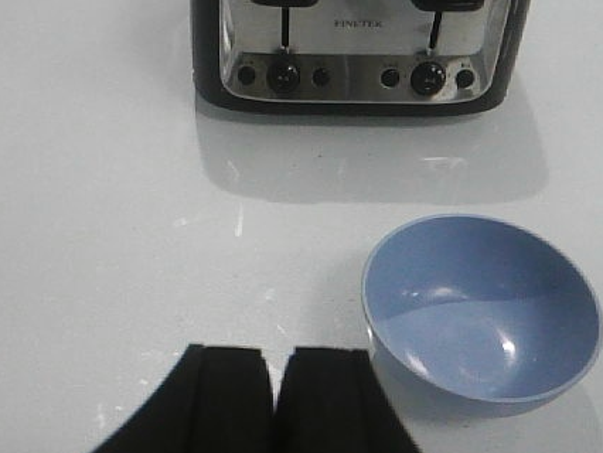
Ranking the point at (x=286, y=273) and the point at (x=561, y=358) by distance from the camera, which comes out farther?
=> The point at (x=286, y=273) is further away.
Of the point at (x=297, y=102) and the point at (x=381, y=244), is the latter farther from the camera? Write 1 for yes and 0 for no.
=> 0
Could you figure out which of the point at (x=322, y=387) and the point at (x=152, y=12) is farther away?
=> The point at (x=152, y=12) is deeper.
In the actual world, the point at (x=152, y=12) is how far from the point at (x=297, y=102)?
=> I get 23.6 centimetres.
How far is the point at (x=535, y=92) from where the picture was taken?
=> The depth is 63.1 centimetres.
